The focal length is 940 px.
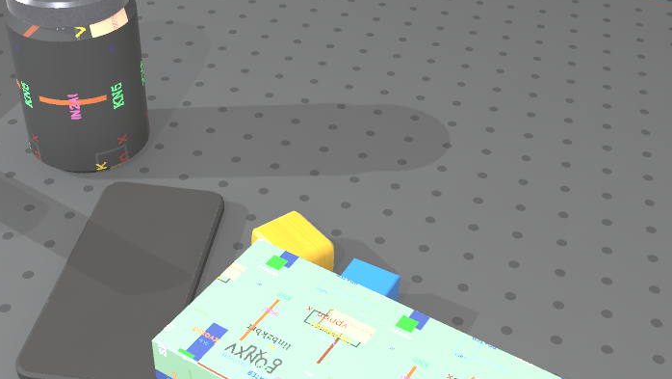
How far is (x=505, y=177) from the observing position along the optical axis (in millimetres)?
560

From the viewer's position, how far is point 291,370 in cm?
32.4

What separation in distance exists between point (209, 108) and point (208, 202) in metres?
0.11

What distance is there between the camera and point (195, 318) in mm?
341

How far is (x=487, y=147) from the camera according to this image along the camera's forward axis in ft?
1.92

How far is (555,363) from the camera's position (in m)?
0.45

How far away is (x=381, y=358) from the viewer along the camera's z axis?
1.082 feet

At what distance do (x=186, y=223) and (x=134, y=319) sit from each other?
7.2cm

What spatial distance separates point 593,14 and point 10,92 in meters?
0.43

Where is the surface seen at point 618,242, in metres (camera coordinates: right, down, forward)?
(0.155, 0.029, 0.519)

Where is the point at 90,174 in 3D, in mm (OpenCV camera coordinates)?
(-144, -9, 549)

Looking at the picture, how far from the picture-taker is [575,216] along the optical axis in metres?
0.54

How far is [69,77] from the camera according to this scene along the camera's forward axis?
1.645 ft

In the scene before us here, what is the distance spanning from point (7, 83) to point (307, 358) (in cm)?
38.0

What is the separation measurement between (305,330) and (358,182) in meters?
0.22

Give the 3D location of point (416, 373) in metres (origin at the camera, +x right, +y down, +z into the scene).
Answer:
(0.028, 0.063, 0.325)

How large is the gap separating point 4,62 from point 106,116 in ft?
0.52

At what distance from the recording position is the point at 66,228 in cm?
51.2
